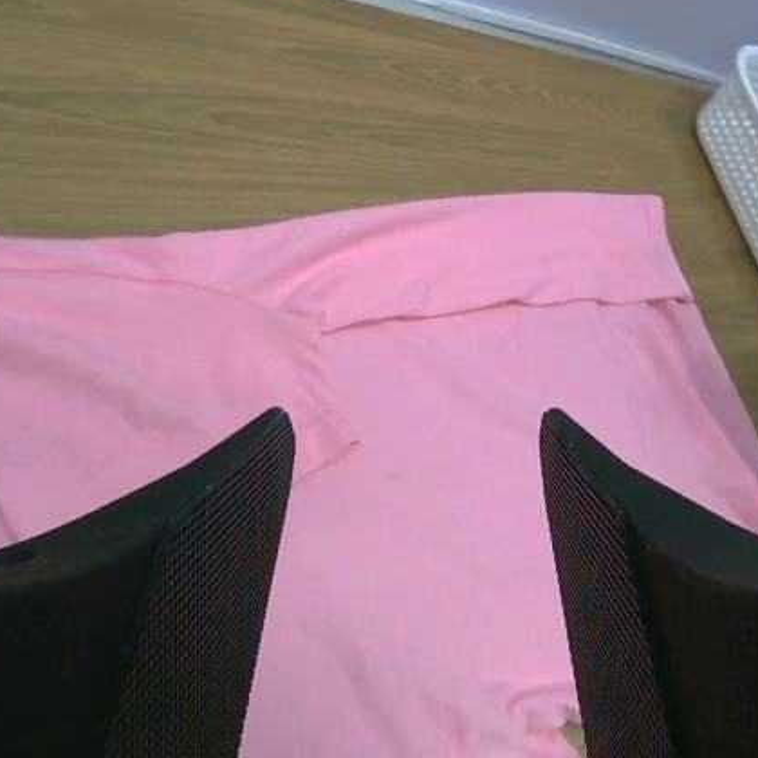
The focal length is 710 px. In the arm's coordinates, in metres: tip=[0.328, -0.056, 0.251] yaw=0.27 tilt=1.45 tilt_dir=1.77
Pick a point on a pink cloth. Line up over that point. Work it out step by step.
Pink cloth: at (42, 378)
Going straight down, the gripper lands at: (179, 598)
Offset right in the picture: about -0.082 m
Offset up in the picture: about 0.091 m
Picture right, in the arm's axes = (cos(yaw), sin(yaw)) = (cos(0.27), sin(0.27)) = (0.964, 0.267)
Picture up, in the arm's axes = (-sin(yaw), cos(yaw)) = (-0.267, 0.964)
Move = offset right * picture right + offset up * picture up = -0.082 * (0.964, 0.267) + 0.091 * (-0.267, 0.964) = (-0.103, 0.066) m
Target = tip + move = (0.328, -0.056) + (-0.103, 0.066) = (0.225, 0.010) m
Distance to move = sqrt((-0.103)^2 + 0.066^2) = 0.122 m
Lined up already (within 0.02 m)? 0.122 >= 0.02, so no
